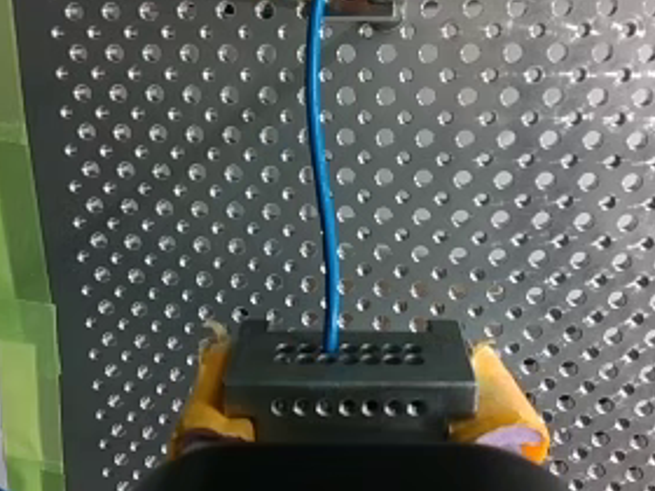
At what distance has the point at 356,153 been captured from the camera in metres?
0.36

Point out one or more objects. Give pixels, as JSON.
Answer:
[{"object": "grey connector", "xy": [349, 361]}, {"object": "blue cable", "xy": [323, 185]}]

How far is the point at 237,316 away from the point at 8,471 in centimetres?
19.5

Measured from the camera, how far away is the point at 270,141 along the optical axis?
0.37 m

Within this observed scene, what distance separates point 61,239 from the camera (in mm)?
403

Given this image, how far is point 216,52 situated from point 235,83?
1.7 cm

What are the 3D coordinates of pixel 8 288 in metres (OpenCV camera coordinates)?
(-0.187, 0.026, 0.417)

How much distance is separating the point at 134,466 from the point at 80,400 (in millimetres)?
53

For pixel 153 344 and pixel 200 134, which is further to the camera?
pixel 153 344

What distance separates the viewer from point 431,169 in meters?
0.36

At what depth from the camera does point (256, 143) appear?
36.9 centimetres

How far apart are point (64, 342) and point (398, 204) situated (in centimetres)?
21.6

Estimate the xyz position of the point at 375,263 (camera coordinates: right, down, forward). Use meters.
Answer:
(0.026, 0.009, 0.375)

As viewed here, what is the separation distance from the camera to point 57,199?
39.7cm

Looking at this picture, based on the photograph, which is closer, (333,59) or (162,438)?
(333,59)

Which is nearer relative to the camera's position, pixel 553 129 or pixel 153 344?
pixel 553 129

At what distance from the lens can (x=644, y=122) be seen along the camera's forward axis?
335 mm

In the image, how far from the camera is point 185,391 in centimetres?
41.5
